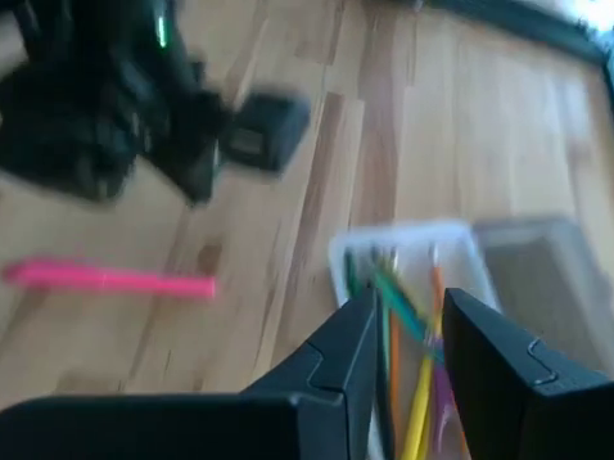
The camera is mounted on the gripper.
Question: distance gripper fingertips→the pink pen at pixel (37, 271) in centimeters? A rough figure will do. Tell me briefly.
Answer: 30 cm from the fingertips.

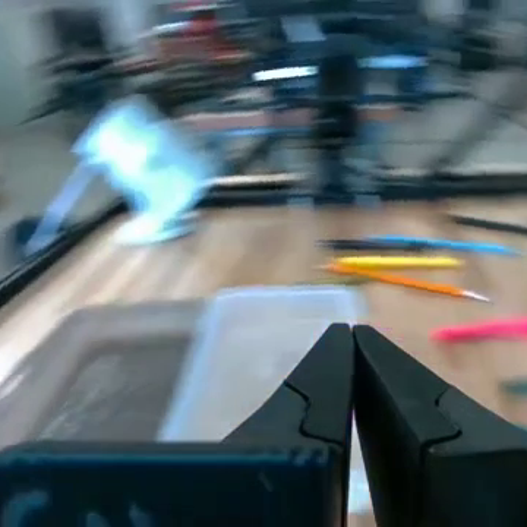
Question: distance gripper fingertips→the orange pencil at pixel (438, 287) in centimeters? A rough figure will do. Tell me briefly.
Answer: 41 cm from the fingertips.

